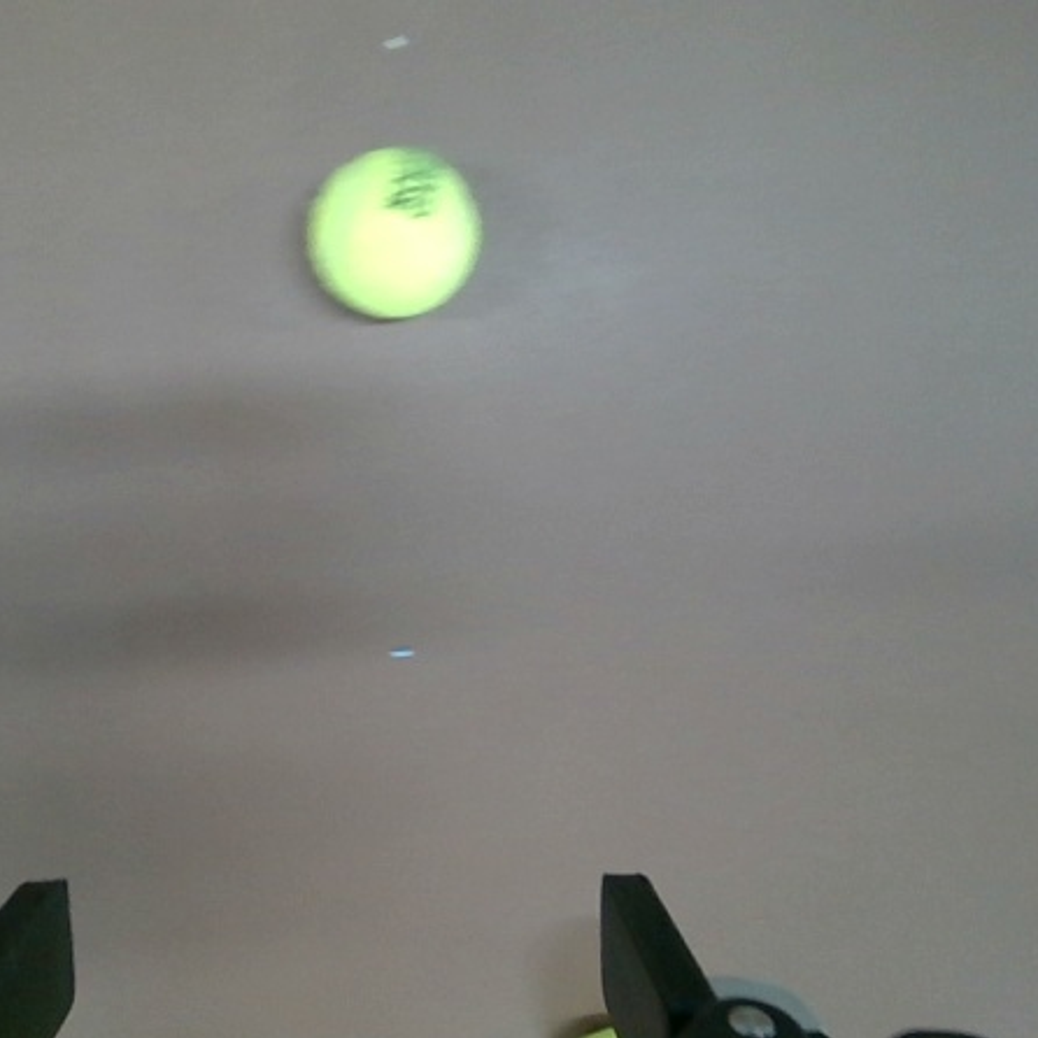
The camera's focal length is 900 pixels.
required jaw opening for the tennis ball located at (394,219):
72 mm
